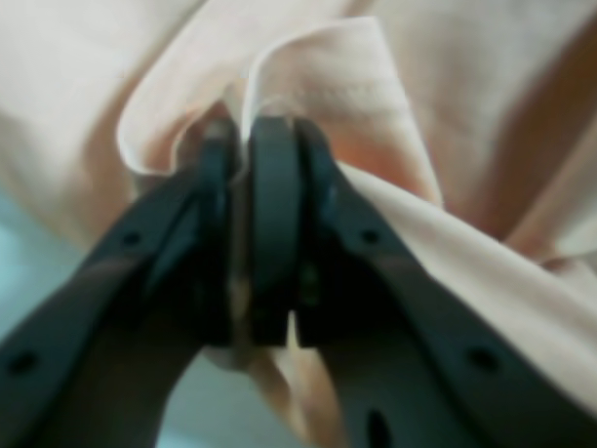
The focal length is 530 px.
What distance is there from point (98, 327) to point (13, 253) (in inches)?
4.67

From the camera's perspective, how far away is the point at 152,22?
156 mm

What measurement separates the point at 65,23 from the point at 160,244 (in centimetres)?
10.7

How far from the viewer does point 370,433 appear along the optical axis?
3.31 inches

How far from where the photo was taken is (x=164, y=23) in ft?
0.512

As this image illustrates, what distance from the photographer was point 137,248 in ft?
0.268

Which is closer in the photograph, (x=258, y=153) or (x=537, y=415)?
(x=537, y=415)

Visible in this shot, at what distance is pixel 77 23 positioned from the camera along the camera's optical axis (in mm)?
154

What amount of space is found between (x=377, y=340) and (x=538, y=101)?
9.7 centimetres

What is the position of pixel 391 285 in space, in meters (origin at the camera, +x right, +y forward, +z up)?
(0.013, 0.075, -0.008)

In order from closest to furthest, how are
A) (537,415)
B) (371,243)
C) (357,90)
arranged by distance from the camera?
1. (537,415)
2. (371,243)
3. (357,90)

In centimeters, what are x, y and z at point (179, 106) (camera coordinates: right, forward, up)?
(-3.1, 13.5, 3.1)

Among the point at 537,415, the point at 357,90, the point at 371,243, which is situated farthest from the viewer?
the point at 357,90

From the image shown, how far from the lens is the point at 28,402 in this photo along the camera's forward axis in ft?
0.183

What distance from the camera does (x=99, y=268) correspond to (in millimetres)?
76

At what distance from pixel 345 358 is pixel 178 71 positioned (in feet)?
0.278

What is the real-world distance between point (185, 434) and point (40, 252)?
0.075m

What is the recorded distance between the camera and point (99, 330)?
67 mm

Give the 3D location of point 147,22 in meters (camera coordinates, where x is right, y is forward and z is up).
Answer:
(-0.046, 0.156, 0.062)

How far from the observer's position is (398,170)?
13.6 centimetres

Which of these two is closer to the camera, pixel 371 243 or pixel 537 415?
pixel 537 415

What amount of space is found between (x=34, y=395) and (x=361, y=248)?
4.9 cm

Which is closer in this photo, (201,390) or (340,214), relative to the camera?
(340,214)
